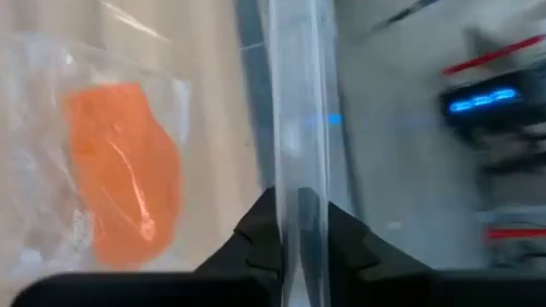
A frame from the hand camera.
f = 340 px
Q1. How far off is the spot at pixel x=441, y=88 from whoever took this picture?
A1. 258.7 centimetres

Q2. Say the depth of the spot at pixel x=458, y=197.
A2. 243.4 centimetres

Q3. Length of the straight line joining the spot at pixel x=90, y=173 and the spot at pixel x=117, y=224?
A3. 4.2 centimetres

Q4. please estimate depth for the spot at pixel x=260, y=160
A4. 34.4 centimetres

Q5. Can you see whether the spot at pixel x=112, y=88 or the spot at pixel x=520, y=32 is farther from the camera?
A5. The spot at pixel x=520, y=32

